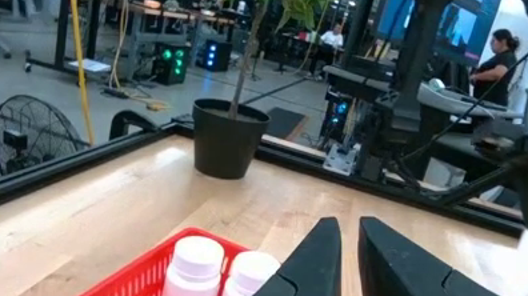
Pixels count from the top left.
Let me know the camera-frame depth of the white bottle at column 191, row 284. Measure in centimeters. 29.6 centimeters
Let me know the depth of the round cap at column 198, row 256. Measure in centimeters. 30.5 centimeters
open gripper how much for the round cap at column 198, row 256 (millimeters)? 34 millimeters
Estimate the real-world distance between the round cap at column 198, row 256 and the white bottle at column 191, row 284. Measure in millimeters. 19 millimeters
